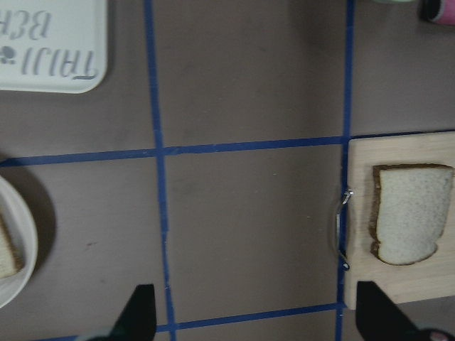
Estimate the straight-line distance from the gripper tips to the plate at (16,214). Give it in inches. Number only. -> 13.9
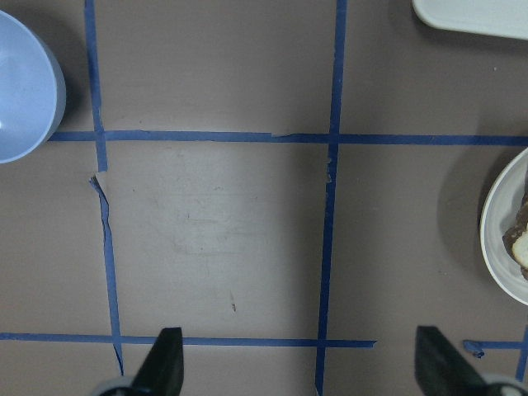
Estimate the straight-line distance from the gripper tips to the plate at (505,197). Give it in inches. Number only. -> 13.7
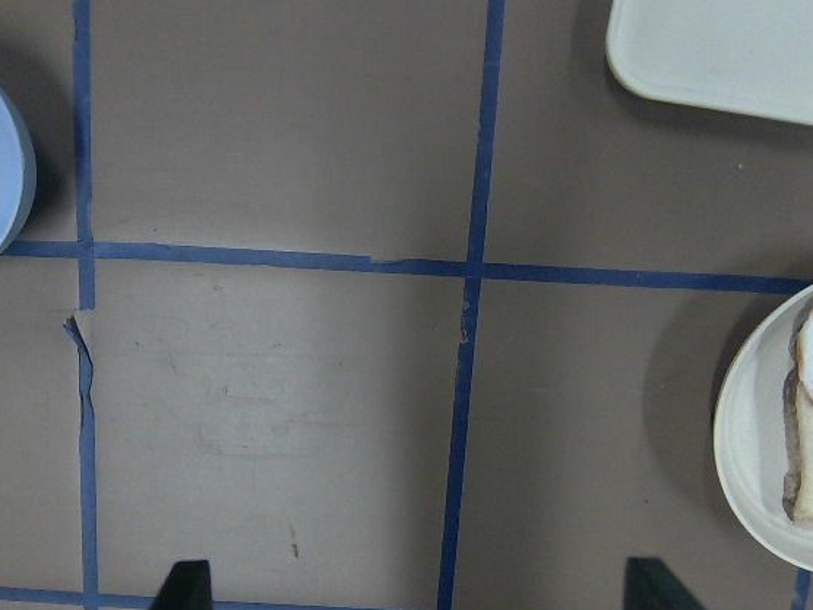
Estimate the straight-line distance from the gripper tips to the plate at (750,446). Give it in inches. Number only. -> 14.5
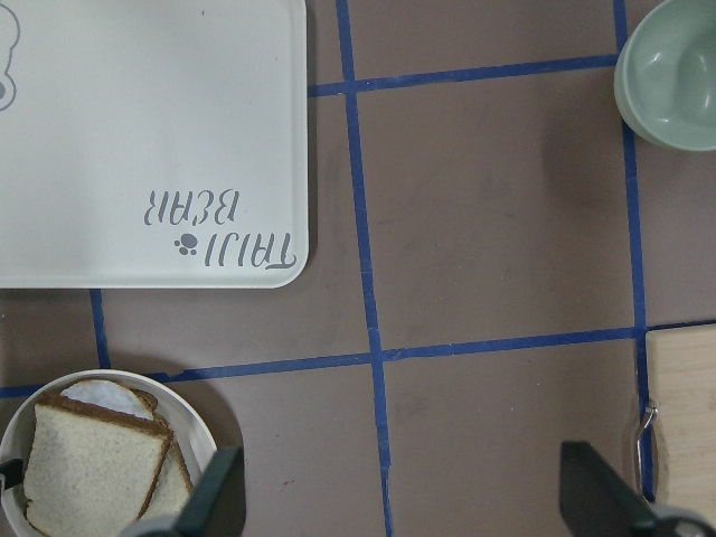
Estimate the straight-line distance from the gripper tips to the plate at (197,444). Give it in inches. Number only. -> 14.6
